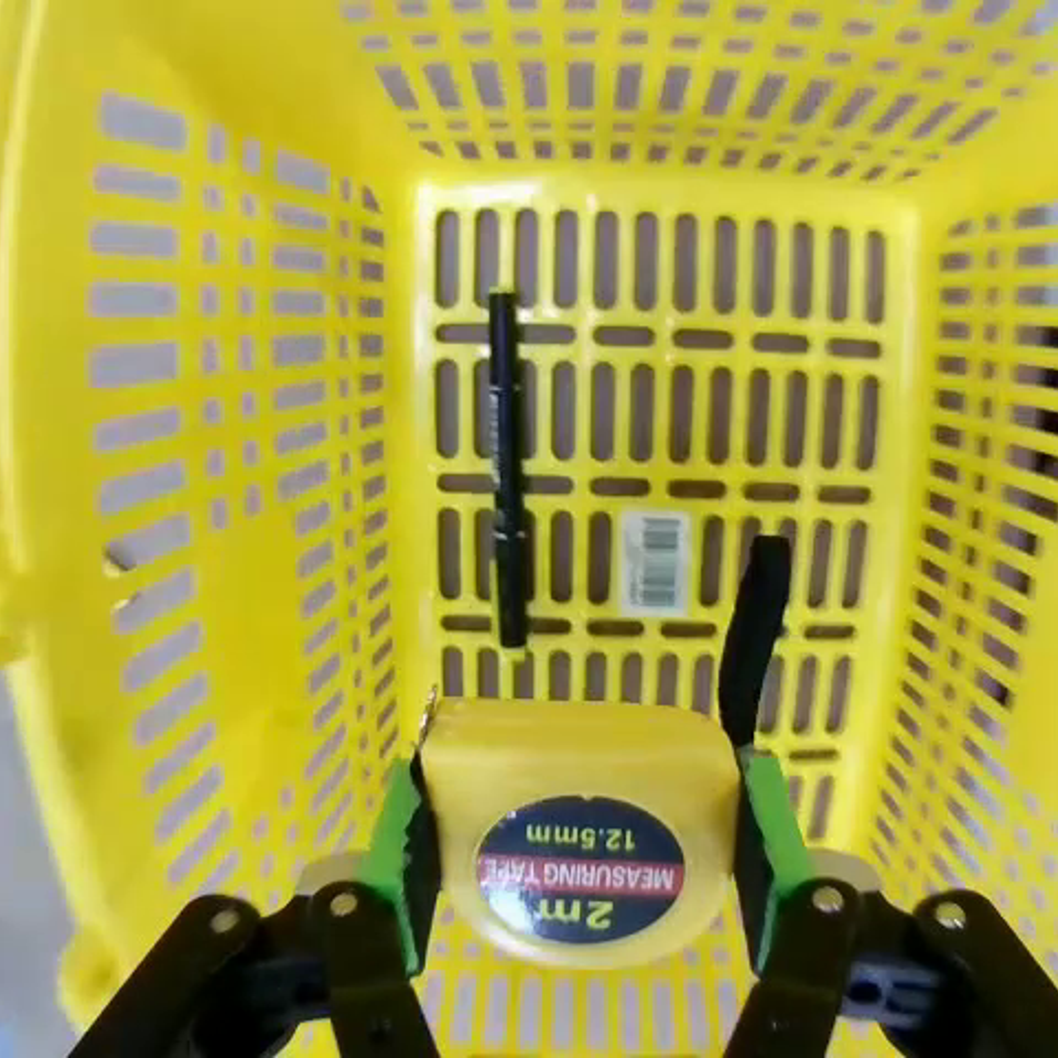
open gripper how much for the small barcode sticker in cm?
-> 2.4 centimeters.
Determine the length of the small barcode sticker.
A. 1.1 centimeters
B. 0.6 centimeters
C. 2.1 centimeters
D. 3.9 centimeters
-> D.
The basket at (898,285) from the small barcode sticker at (653,538), distance?
A. 13.0 centimeters
B. 27.5 centimeters
C. 18.9 centimeters
D. 8.9 centimeters
-> A.
